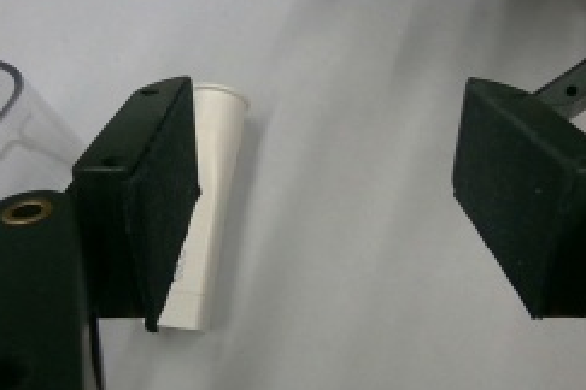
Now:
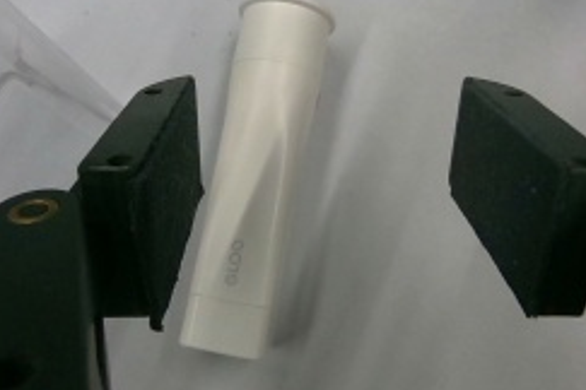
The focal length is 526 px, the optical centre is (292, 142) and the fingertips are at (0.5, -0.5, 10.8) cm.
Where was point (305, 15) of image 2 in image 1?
[228, 99]
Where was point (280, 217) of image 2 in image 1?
[213, 234]
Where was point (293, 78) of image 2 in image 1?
[220, 141]
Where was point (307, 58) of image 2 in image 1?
[230, 128]
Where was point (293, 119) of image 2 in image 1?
[220, 170]
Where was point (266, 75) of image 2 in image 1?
[202, 138]
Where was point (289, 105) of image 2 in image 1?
[218, 160]
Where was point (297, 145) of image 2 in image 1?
[223, 188]
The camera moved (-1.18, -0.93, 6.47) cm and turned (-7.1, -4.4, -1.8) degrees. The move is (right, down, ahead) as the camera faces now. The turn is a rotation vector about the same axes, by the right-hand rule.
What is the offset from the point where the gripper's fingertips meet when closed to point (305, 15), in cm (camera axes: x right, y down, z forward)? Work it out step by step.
In image 1: (228, 99)
Lens distortion: small
With the camera's turn undone = (228, 99) rotated by (7.1, 4.4, 1.8) degrees = (270, 31)
Parallax in x = 270 - 305 = -35 px
Pixels from centre = 270 - 292 = -22 px
Depth = (focal length × move right - pixels from centre × move ahead) / parallax = (526 × (-1.18) - (-22) × 6.47) / (-35) = (-620.68 - (-142.34)) / (-35) = -478.34 / (-35) = 13.7 cm
Right of the camera = (x - centre x) × depth / focal length = (305 - 292) × 13.7 / 526 = 0.3 cm
Down from the camera = (y - centre y) × depth / focal length = (15 - 142) × 13.7 / 526 = -3.3 cm
Offset = (right, down, depth) - fingertips = (0.3, -3.3, 13.7) - (0.5, -0.5, 10.8) = (-0.2, -2.8, 2.9) cm
Between the fingers? no
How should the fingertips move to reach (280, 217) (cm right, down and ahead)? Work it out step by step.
In image 1: (213, 234)
Lens distortion: small
With the camera's turn undone = (213, 234) rotated by (7.1, 4.4, 1.8) degrees = (253, 166)
Parallax in y = 166 - 217 = -51 px
Pixels from centre = 166 - 142 = 24 px
Depth = (focal length × move down - pixels from centre × move ahead) / parallax = (526 × (-0.93) - 24 × 6.47) / (-51) = (-489.18 - 155.28) / (-51) = -644.46 / (-51) = 12.6 cm
Right of the camera = (x - centre x) × depth / focal length = (280 - 292) × 12.6 / 526 = -0.3 cm
Down from the camera = (y - centre y) × depth / focal length = (217 - 142) × 12.6 / 526 = 1.8 cm
Offset = (right, down, depth) - fingertips = (-0.3, 1.8, 12.6) - (0.5, -0.5, 10.8) = (-0.8, 2.3, 1.8) cm
Between the fingers? no
